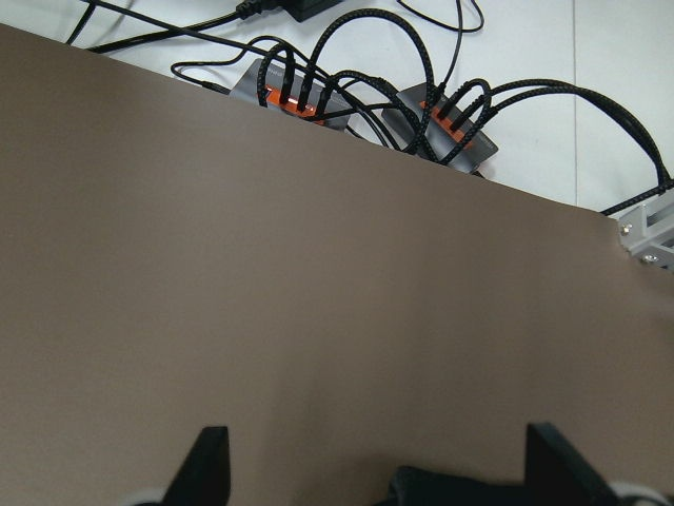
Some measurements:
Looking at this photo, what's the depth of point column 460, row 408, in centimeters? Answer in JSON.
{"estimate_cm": 28.0}
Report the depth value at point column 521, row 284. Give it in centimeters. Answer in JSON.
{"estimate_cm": 32.3}
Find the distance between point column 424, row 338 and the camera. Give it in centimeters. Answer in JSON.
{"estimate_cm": 29.3}
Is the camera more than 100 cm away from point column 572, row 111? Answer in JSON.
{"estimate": false}
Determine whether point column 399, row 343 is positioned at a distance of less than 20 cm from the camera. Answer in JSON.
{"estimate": false}
